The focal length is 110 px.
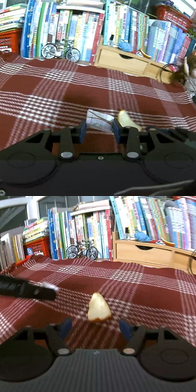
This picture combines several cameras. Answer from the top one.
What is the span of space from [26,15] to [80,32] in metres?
0.26

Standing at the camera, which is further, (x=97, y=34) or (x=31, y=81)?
(x=97, y=34)

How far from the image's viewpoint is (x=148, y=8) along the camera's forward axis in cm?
51.9

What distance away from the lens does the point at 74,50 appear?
18.16 inches

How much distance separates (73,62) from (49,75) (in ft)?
0.44

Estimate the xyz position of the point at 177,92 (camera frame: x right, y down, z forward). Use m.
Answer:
(0.386, -0.023, 0.449)

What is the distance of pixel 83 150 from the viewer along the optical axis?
7.18 inches

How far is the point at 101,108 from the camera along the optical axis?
0.900 ft

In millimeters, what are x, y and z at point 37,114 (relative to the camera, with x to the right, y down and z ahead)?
(-126, 36, 211)

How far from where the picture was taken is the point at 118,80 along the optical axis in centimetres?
40.3

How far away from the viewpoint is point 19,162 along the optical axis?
42 millimetres

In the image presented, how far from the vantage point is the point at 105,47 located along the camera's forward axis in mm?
448

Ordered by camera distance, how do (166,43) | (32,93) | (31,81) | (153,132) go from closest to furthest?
(153,132) < (32,93) < (31,81) < (166,43)

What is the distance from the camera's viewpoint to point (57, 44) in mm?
436

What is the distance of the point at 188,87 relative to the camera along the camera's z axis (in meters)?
0.45

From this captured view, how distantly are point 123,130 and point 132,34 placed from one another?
514 millimetres

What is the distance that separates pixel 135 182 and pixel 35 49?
552 mm

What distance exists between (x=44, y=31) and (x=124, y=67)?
0.40m

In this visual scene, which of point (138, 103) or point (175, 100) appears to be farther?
point (175, 100)

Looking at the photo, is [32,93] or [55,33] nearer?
[32,93]

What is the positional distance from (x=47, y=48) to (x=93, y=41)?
0.20 m

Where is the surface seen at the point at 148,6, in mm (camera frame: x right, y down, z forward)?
(333, -613, 511)

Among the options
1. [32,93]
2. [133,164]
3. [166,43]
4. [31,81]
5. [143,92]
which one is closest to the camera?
[133,164]
